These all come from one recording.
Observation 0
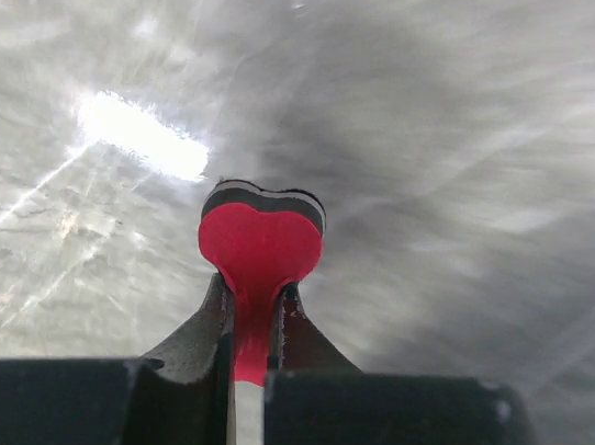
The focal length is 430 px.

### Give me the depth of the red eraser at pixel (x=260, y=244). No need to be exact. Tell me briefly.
Looks like 12 cm.

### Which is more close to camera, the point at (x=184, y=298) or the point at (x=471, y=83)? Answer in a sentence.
The point at (x=471, y=83) is closer to the camera.

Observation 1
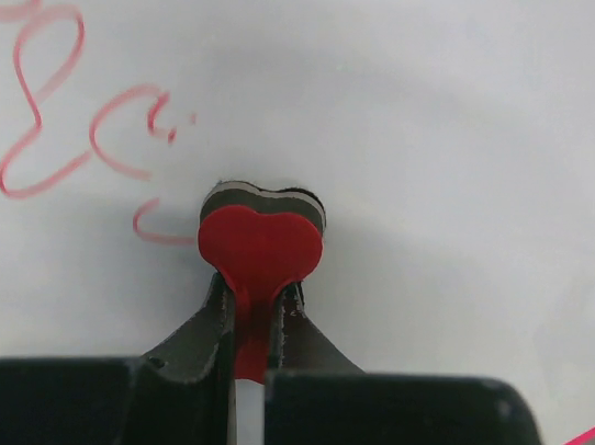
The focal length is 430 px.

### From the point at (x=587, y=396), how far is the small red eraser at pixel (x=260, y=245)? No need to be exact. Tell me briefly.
Approximately 17 cm.

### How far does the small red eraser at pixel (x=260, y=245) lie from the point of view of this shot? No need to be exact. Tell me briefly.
Maybe 12 cm.

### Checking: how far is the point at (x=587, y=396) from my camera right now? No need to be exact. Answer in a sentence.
Its depth is about 19 cm.

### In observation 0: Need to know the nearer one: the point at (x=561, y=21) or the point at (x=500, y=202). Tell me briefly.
the point at (x=561, y=21)

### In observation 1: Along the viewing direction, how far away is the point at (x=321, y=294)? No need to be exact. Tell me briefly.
Looks like 16 cm.

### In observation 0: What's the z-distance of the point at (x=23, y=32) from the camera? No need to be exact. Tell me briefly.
Estimated at 15 cm.

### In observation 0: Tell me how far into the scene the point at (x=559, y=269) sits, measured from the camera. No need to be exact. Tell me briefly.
Estimated at 22 cm.

